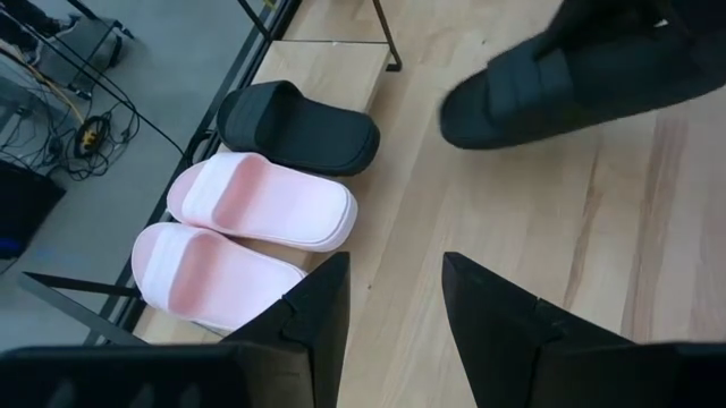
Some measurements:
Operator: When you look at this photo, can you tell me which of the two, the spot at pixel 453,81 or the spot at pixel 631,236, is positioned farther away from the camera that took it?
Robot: the spot at pixel 453,81
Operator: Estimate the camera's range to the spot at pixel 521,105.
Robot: 0.306 m
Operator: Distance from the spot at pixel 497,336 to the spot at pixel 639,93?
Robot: 0.277 m
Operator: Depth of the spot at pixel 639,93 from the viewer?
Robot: 0.262 m
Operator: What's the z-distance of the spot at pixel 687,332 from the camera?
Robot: 0.307 m
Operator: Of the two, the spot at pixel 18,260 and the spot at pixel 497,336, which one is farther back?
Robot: the spot at pixel 18,260
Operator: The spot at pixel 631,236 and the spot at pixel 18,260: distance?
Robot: 2.681 m
